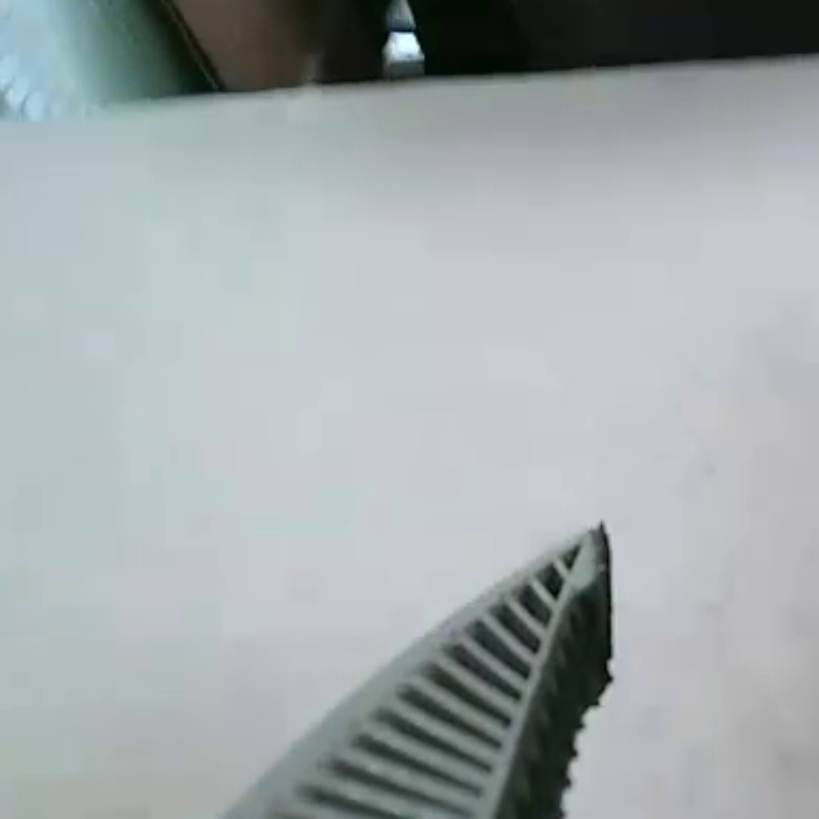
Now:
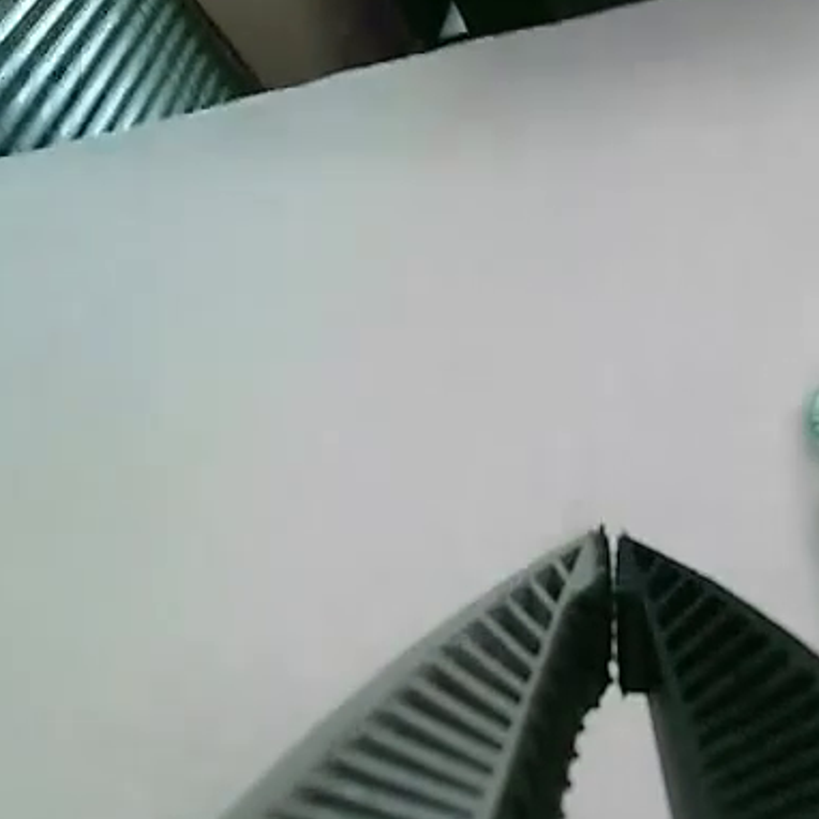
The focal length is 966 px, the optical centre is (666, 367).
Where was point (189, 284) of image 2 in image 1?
[198, 357]
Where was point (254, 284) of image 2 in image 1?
[259, 366]
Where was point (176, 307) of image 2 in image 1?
[187, 379]
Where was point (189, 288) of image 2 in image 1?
[199, 361]
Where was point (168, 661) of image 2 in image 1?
[189, 703]
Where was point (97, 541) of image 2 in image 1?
[120, 591]
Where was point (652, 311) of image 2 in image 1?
[609, 439]
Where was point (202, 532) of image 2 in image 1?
[217, 592]
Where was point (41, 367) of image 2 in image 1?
[57, 420]
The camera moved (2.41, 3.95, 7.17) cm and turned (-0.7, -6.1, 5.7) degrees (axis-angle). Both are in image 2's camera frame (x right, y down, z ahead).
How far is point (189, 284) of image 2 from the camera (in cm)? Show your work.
Match in image 1: (198, 357)
Lens distortion: small
Without the rotation = (198, 357) rotated by (0.7, 6.1, -5.7) degrees = (320, 385)
Disparity in x = 320 - 189 = 131 px
Pixels from centre = 320 - 666 = -346 px
Depth = (focal length × move right - pixels from centre × move ahead) / disparity = (966 × 2.41 - (-346) × 7.17) / 131 = (2328.06 - (-2480.82)) / 131 = 4808.88 / 131 = 36.7 cm
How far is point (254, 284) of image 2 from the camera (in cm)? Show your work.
Match in image 1: (259, 366)
Lens distortion: small
Without the rotation = (259, 366) rotated by (0.7, 6.1, -5.7) degrees = (376, 388)
Disparity in x = 376 - 254 = 122 px
Pixels from centre = 376 - 666 = -290 px
Depth = (focal length × move right - pixels from centre × move ahead) / disparity = (966 × 2.41 - (-290) × 7.17) / 122 = (2328.06 - (-2079.3)) / 122 = 4407.36 / 122 = 36.1 cm
